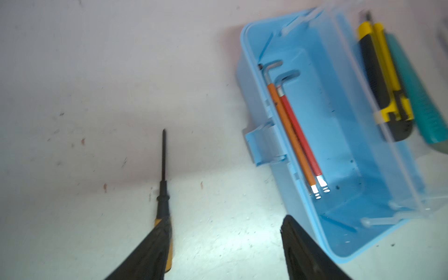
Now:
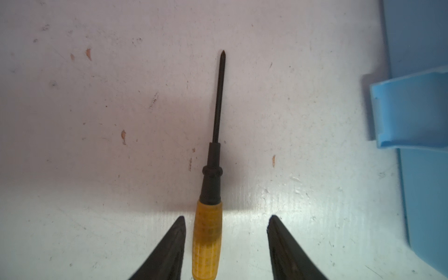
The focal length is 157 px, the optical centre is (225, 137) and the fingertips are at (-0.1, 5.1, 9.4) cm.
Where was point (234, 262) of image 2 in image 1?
[185, 259]
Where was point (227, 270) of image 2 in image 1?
[181, 267]
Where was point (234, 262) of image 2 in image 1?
[184, 259]
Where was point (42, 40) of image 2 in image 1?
[54, 138]
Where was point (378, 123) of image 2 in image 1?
[253, 153]
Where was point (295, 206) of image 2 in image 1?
[219, 212]
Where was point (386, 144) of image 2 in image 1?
[259, 164]
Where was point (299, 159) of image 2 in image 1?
[217, 181]
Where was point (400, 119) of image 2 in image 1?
[259, 150]
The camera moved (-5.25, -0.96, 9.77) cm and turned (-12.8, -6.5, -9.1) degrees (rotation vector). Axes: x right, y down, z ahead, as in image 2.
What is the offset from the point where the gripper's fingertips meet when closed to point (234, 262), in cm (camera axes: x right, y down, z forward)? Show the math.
Match in image 1: (185, 259)
Lens distortion: small
Corrected for the turn = (185, 259) rotated by (12.8, 6.5, 9.1) degrees = (194, 203)
Parallax in y = 203 − 262 = -59 px
Pixels from centre = 203 − 137 = 66 px
Depth = (focal length × move down − pixels from centre × move ahead) ÷ parallax = (157 × (-0.96) − 66 × 9.77) ÷ (-59) = (-150.72 − 644.82) ÷ (-59) = -795.54 ÷ (-59) = 13.5 cm
Right of the camera ≈ 0.8 cm
Down from the camera ≈ 10.1 cm
Offset = (right, down, depth) − fingertips = (0.8, 10.1, 13.5) − (-0.1, 5.1, 9.4) = (0.9, 5.0, 4.1) cm
Between the fingers? no
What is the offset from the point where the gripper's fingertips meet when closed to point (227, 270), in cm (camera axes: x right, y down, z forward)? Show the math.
Match in image 1: (181, 267)
Lens distortion: small
Corrected for the turn = (181, 267) rotated by (12.8, 6.5, 9.1) degrees = (190, 208)
Parallax in y = 208 − 270 = -62 px
Pixels from centre = 208 − 137 = 71 px
Depth = (focal length × move down − pixels from centre × move ahead) ÷ parallax = (157 × (-0.96) − 71 × 9.77) ÷ (-62) = (-150.72 − 693.67) ÷ (-62) = -844.39 ÷ (-62) = 13.6 cm
Right of the camera ≈ 0.2 cm
Down from the camera ≈ 10.8 cm
Offset = (right, down, depth) − fingertips = (0.2, 10.8, 13.6) − (-0.1, 5.1, 9.4) = (0.3, 5.7, 4.2) cm
Between the fingers? no
